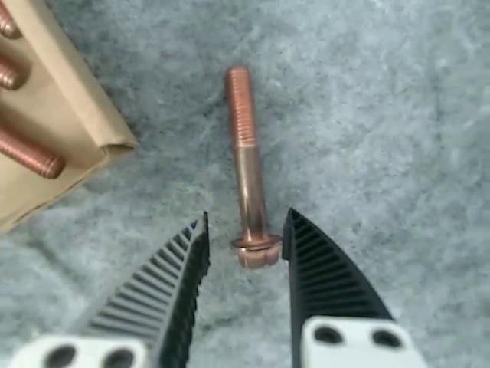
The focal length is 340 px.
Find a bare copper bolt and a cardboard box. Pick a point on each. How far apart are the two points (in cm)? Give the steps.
Bare copper bolt: at (257, 247), depth ≈ 12.7 cm
Cardboard box: at (62, 109), depth ≈ 13.1 cm
Offset in the image plane ≈ 9.0 cm
Depth offset = 13.1 - 12.7 = 0.4 cm
Distance = sqrt(offset in the image plane^2 + depth offset^2) = sqrt(9.0^2 + 0.4^2) = 9.0 cm
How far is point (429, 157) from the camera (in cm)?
13.6
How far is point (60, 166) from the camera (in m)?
0.129
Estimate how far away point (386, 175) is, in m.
0.137
